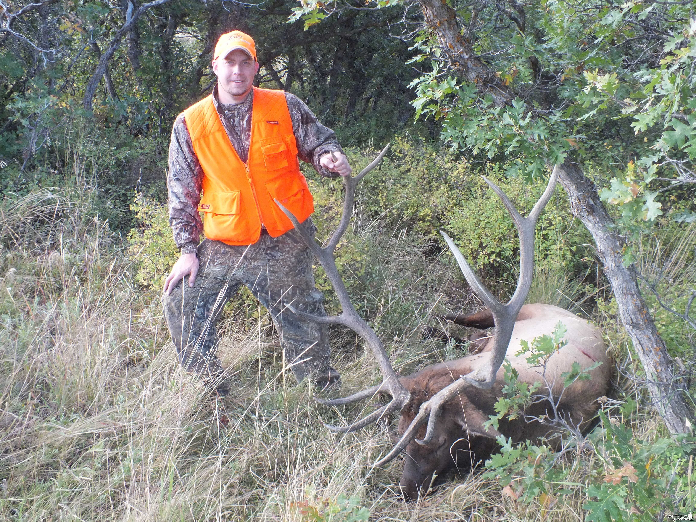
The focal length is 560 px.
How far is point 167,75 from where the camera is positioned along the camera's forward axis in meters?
7.98

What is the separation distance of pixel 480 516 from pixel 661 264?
3.07m

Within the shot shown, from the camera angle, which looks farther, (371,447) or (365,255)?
(365,255)

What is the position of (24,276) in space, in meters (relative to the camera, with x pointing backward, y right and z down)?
(-4.40, -2.53, 0.12)

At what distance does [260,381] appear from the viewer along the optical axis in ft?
12.8

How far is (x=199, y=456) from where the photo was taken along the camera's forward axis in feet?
10.3

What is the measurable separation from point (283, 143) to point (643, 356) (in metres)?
2.50

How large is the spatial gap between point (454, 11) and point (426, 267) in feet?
9.28

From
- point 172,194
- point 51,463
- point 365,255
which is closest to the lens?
point 51,463

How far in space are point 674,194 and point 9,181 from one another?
5942 mm

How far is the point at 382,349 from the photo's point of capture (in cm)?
343

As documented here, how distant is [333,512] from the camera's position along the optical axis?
2.46 meters

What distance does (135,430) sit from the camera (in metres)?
3.06

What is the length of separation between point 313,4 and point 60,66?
4.60 metres

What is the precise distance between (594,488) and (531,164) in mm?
1699

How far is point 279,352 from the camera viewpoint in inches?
167

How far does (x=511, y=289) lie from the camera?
5.55 metres

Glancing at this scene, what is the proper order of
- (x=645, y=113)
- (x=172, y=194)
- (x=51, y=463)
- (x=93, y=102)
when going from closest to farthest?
(x=645, y=113)
(x=51, y=463)
(x=172, y=194)
(x=93, y=102)

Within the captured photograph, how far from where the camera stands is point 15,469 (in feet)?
9.11

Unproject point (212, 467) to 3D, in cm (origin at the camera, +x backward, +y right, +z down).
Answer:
(-301, -72, 110)

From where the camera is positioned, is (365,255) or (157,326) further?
(365,255)

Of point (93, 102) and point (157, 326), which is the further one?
point (93, 102)

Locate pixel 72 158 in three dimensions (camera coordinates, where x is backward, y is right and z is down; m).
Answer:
(-6.18, -3.03, -1.13)
